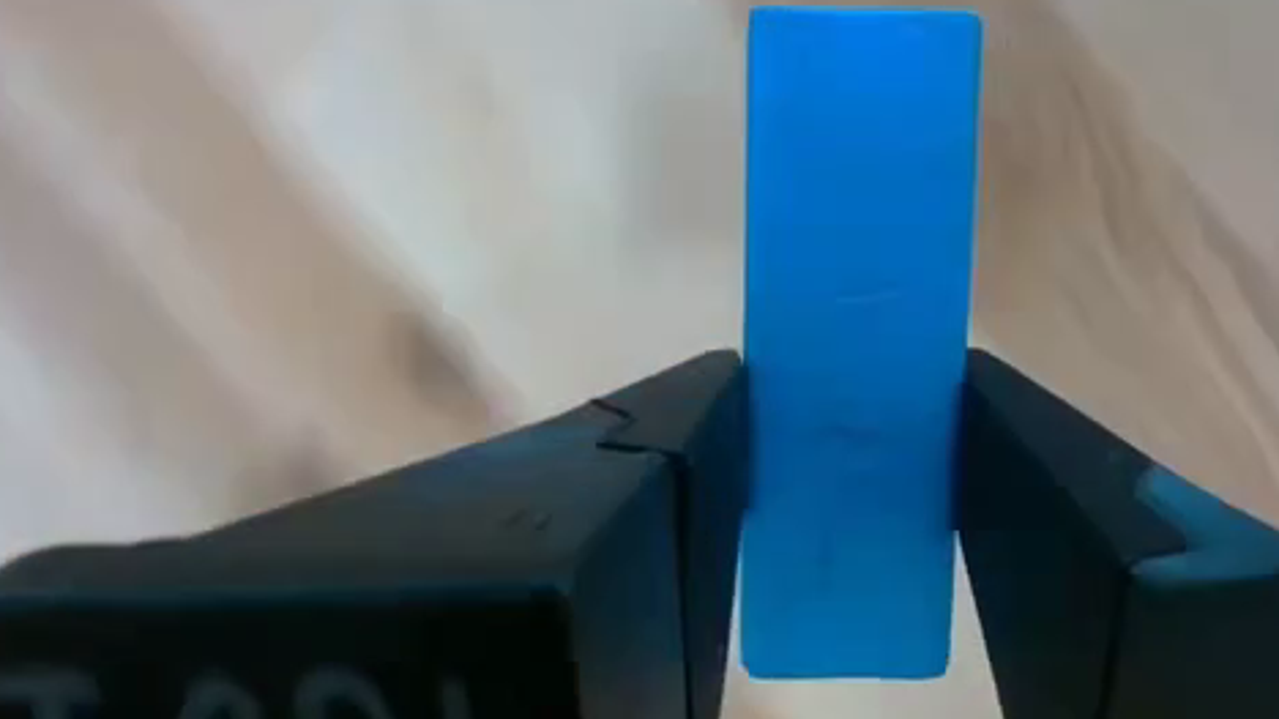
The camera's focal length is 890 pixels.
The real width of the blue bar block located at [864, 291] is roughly 24mm.
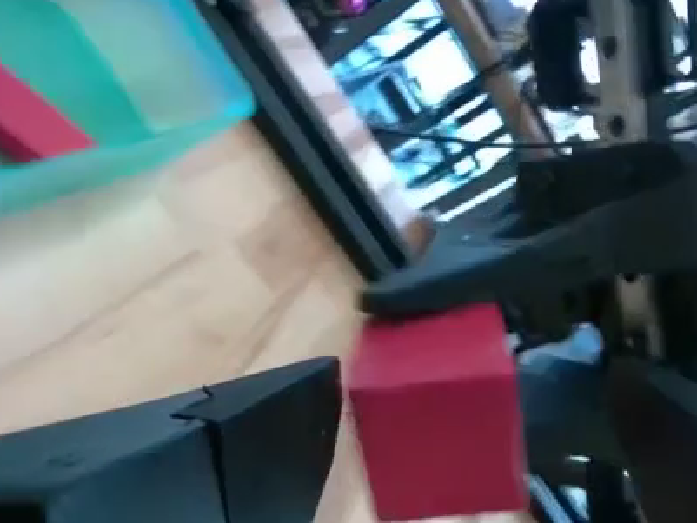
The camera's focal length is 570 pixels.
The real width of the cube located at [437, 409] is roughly 28mm.
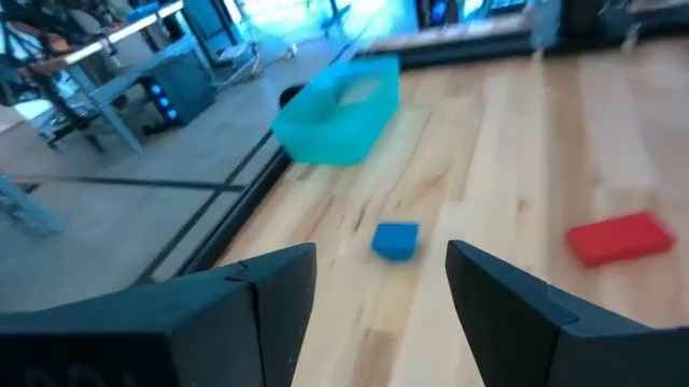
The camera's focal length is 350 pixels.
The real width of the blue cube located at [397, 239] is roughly 41mm.
